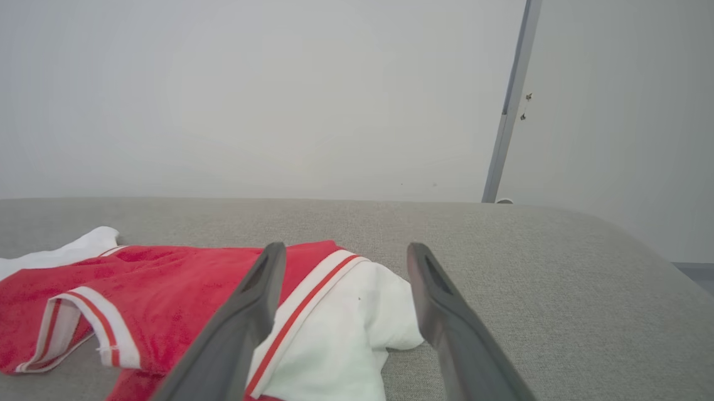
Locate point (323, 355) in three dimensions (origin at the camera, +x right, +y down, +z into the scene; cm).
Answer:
(-1.9, 8.6, 17.1)

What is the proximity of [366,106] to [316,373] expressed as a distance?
470 mm

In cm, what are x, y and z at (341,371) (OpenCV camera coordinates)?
(-0.9, 9.4, 16.9)

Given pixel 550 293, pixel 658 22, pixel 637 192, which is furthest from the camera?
pixel 637 192

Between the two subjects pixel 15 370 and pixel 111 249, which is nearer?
pixel 15 370

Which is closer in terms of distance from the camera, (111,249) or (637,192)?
(111,249)

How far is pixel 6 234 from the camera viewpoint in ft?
1.17

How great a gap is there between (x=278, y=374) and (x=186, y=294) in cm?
7.7

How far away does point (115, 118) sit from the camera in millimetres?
547

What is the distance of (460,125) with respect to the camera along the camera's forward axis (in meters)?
0.58

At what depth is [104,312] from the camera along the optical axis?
180 millimetres

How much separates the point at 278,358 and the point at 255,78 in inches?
19.21

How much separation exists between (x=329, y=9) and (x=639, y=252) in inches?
20.60

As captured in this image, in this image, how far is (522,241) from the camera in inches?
13.62

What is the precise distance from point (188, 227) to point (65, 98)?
441 mm

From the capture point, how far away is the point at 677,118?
594mm

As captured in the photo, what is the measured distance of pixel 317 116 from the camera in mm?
559

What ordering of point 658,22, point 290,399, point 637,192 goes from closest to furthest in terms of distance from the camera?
point 290,399, point 658,22, point 637,192

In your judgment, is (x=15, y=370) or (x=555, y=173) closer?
(x=15, y=370)

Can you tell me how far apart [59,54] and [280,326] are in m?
0.66

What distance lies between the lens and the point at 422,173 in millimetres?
614

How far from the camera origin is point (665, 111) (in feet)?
1.93

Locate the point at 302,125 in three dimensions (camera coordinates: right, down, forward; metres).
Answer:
(-0.101, -0.138, 0.565)
